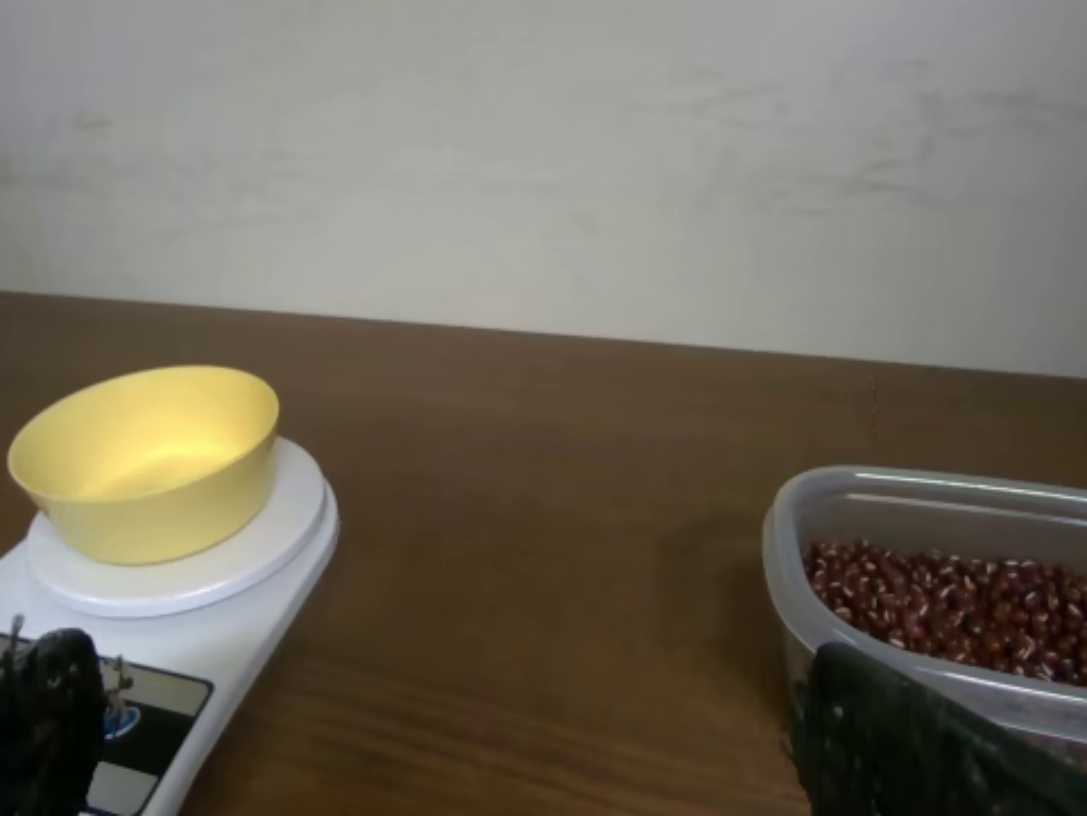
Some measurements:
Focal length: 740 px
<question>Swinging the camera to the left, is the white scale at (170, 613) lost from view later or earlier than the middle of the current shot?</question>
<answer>later</answer>
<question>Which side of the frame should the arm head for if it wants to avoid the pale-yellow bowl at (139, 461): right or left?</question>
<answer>right</answer>
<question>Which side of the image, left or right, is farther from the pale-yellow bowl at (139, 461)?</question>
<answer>right</answer>
